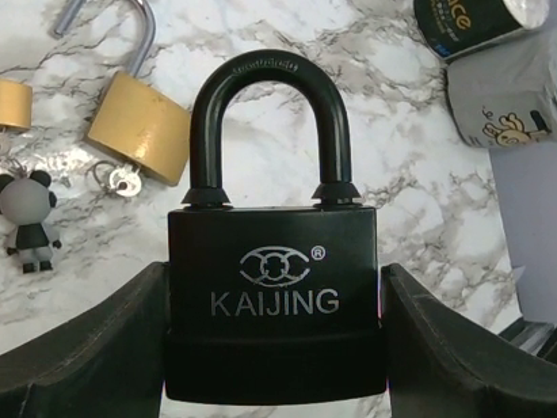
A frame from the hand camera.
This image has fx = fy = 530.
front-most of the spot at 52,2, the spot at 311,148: The spot at 52,2.
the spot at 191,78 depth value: 39.1 centimeters.
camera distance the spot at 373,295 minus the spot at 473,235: -46.8 centimeters.
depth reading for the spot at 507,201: 69.0 centimeters.
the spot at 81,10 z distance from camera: 34.5 centimeters.
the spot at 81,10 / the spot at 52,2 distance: 1.8 centimeters.
